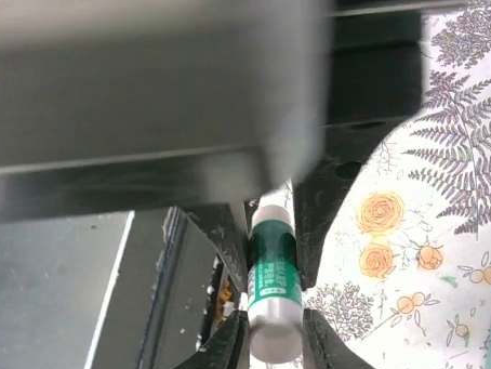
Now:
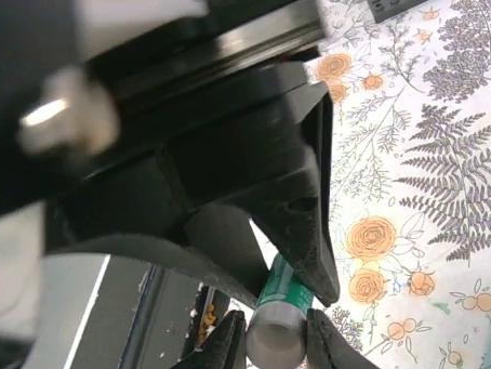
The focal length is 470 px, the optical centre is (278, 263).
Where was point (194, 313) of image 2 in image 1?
[210, 289]
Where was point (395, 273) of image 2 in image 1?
[404, 247]
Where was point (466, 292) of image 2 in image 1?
[474, 266]
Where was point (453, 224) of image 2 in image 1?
[461, 197]
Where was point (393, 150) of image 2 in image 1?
hidden
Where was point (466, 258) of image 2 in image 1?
[474, 231]
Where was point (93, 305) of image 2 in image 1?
[114, 284]
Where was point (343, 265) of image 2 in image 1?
[353, 240]
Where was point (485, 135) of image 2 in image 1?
out of view
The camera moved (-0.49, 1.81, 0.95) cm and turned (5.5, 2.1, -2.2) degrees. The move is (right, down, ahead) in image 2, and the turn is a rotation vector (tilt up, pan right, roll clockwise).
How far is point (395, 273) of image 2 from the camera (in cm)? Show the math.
In image 1: (404, 247)
Lens distortion: small
With the camera's turn undone = (404, 247) rotated by (-5.5, -2.1, 2.2) degrees = (386, 297)
Shift in y = 297 - 273 = 24 px
Pixels from centre = 297 - 263 = 34 px
Depth = (focal length · move down - pixels from centre · move ahead) / shift = (470 · 1.81 - 34 · 0.95) / 24 = (850.7 - 32.3) / 24 = 818.4 / 24 = 34.1 cm
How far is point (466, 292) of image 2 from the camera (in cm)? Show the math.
In image 1: (474, 266)
Lens distortion: small
With the camera's turn undone = (474, 266) rotated by (-5.5, -2.1, 2.2) degrees = (454, 318)
Shift in y = 318 - 292 = 26 px
Pixels from centre = 318 - 263 = 55 px
Depth = (focal length · move down - pixels from centre · move ahead) / shift = (470 · 1.81 - 55 · 0.95) / 26 = (850.7 - 52.25) / 26 = 798.45 / 26 = 30.7 cm
